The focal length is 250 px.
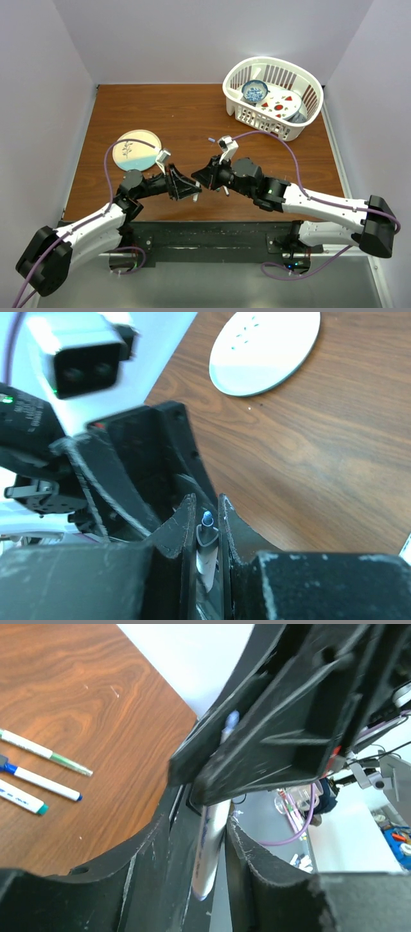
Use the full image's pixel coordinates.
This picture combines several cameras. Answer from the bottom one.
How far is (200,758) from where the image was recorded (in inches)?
4.52

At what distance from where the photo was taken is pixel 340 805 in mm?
2689

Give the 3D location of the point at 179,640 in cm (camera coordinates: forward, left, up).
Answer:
(65.5, 8.0, 36.7)

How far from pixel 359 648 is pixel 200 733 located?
8.0 centimetres

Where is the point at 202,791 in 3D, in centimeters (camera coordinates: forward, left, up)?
(9.7, 0.3, -0.4)

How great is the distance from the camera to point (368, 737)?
0.693 meters

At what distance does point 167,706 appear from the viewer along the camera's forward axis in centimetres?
59.8

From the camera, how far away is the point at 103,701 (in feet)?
1.397

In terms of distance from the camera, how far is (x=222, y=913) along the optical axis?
394 millimetres

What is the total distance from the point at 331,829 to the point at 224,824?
2.867m

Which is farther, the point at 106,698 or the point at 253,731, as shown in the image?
the point at 106,698

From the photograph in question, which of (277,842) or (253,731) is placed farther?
(277,842)

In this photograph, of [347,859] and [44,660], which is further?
[347,859]

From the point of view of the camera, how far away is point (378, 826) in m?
2.458

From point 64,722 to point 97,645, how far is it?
242 millimetres

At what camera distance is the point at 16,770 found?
0.837 ft

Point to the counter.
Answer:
(96, 688)
